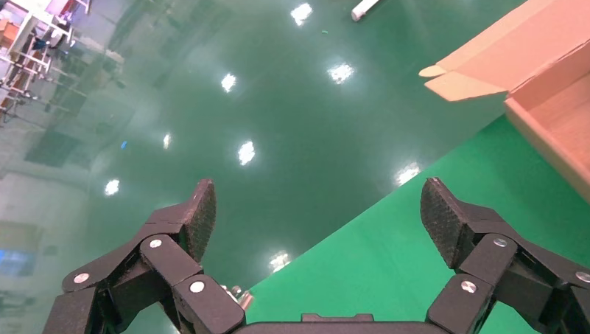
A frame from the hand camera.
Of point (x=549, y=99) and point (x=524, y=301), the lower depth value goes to point (x=524, y=301).
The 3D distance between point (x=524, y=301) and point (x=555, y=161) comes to 268 millimeters.
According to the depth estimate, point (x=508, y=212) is 329 millimeters from the camera.
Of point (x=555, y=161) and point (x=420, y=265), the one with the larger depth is point (x=420, y=265).
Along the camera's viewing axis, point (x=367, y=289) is 398 millimeters out.
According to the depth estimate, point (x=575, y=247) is 289 millimeters from the camera.
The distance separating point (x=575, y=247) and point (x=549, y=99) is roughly 156 millimeters.
